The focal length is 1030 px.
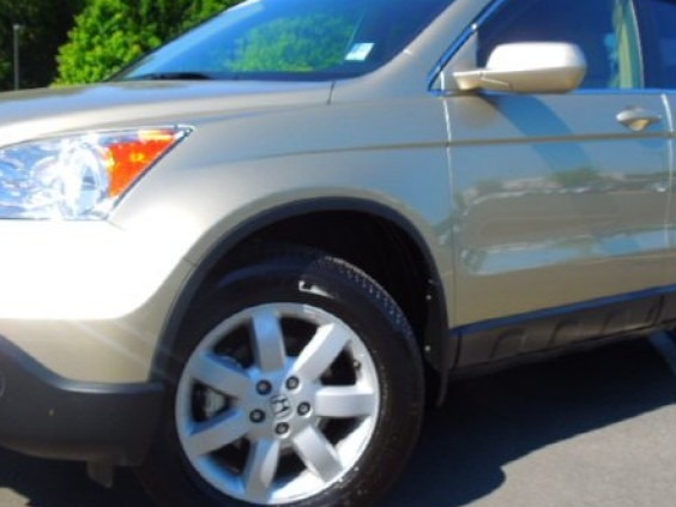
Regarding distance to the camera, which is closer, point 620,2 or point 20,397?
point 20,397

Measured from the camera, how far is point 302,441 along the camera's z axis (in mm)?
2871

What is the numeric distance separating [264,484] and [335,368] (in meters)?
0.41

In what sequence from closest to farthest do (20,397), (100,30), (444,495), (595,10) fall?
(20,397) → (444,495) → (595,10) → (100,30)

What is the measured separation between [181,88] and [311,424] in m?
1.09

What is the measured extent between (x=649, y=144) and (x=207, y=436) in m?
2.14

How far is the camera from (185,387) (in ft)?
8.90

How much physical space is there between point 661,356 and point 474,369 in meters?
2.53

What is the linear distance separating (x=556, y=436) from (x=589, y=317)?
540 millimetres

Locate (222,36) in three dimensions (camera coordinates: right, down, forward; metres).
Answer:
(-0.45, -0.83, 3.97)

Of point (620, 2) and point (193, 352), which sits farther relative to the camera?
point (620, 2)

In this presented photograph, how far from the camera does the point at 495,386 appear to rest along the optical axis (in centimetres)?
483

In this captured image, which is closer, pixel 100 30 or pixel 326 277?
pixel 326 277

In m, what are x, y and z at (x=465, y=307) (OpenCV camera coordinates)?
(0.40, 0.17, 3.27)

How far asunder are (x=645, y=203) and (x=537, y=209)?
0.68 m

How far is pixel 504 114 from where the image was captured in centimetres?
337

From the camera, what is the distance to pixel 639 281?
3.98m

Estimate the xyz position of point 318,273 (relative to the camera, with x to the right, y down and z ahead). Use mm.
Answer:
(-56, 57, 2878)

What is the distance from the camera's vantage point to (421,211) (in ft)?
10.1

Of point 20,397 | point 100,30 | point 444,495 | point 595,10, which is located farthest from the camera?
point 100,30

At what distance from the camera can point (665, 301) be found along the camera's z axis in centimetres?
415

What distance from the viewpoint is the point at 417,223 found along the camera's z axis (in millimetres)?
3091

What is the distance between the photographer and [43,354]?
2.49 meters
